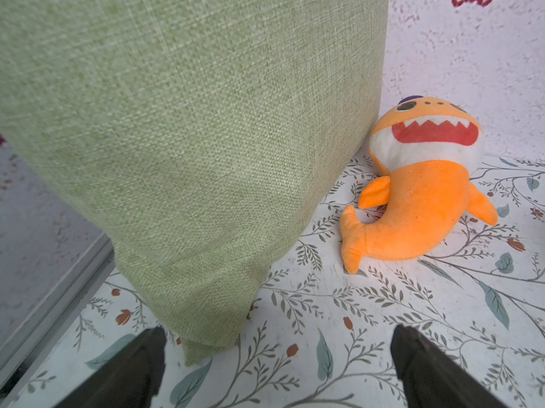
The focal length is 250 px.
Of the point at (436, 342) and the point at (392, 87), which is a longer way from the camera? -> The point at (392, 87)
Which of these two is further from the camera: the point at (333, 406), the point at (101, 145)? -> The point at (333, 406)
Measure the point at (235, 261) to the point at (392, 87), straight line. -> Approximately 0.363 metres
